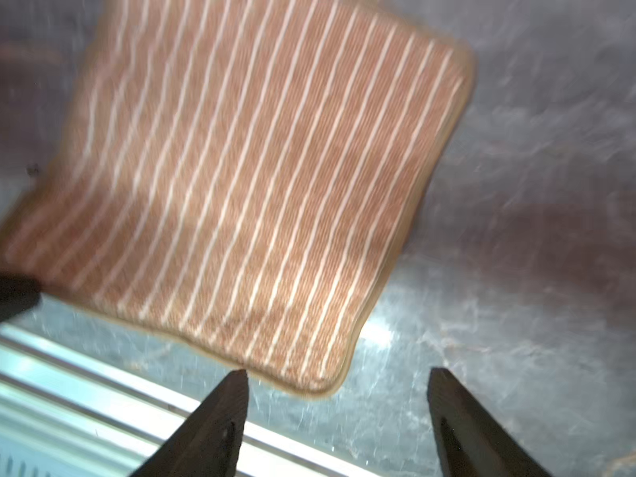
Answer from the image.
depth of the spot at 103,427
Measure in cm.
around 22.7 centimeters
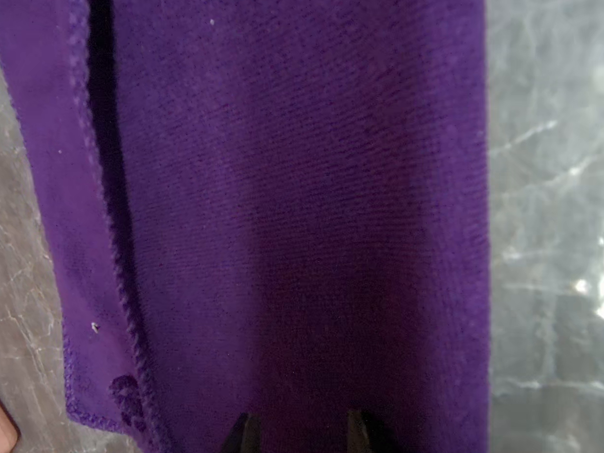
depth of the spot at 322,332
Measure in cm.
around 8.9 centimeters
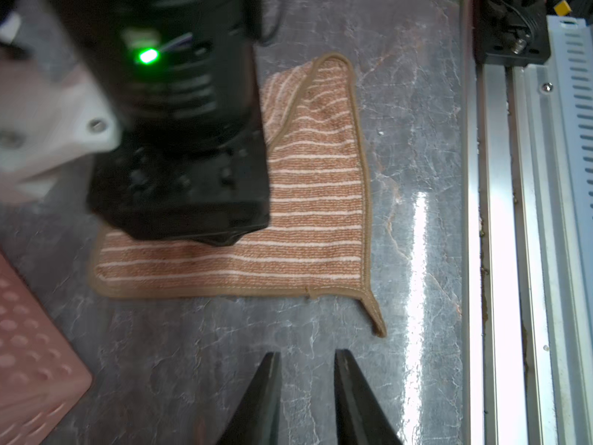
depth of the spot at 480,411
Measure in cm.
around 17.3 centimeters
